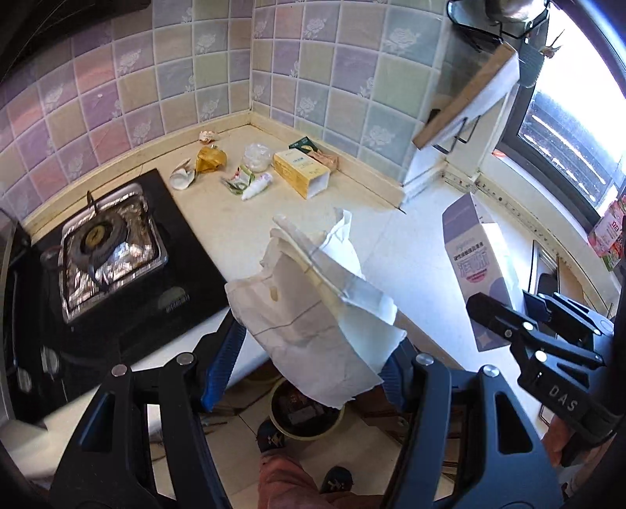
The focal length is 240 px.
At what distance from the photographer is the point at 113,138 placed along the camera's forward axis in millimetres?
408

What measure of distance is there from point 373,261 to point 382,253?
25 millimetres

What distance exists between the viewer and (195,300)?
28.5 cm

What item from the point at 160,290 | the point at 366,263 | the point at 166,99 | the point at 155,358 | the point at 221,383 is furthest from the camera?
the point at 166,99

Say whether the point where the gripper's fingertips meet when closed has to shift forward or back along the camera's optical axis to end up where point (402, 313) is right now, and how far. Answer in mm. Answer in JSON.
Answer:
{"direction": "forward", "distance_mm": 180}

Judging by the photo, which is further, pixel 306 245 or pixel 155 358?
pixel 155 358

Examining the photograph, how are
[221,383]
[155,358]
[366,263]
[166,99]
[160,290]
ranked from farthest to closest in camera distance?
1. [166,99]
2. [366,263]
3. [160,290]
4. [155,358]
5. [221,383]

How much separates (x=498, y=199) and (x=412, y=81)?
0.494 m

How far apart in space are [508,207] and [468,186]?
18.1cm

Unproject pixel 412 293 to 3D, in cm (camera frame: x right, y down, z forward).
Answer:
(15.6, 6.6, 33.2)

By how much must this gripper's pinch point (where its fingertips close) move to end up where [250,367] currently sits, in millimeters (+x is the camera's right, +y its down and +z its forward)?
(-67, 105, 126)

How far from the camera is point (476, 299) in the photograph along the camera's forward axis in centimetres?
12.9

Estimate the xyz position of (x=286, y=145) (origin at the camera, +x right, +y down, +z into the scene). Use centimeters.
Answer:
(-5.4, -26.3, 57.6)

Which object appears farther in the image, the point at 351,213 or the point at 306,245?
the point at 351,213

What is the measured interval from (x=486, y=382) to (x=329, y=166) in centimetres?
47.0

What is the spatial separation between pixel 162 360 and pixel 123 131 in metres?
0.545

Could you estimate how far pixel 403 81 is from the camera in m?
0.306

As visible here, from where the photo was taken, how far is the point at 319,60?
391 mm

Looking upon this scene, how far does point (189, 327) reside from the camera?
262mm

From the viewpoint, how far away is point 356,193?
46.9cm

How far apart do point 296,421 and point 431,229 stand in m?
0.839

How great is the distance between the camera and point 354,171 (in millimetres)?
483

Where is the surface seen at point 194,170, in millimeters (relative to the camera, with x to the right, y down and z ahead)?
(-234, -164, 446)

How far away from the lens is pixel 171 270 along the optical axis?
1.008 feet

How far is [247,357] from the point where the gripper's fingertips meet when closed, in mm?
169

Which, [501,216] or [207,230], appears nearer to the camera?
[207,230]

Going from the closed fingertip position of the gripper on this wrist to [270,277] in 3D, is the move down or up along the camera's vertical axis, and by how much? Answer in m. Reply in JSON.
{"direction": "up", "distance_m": 0.024}
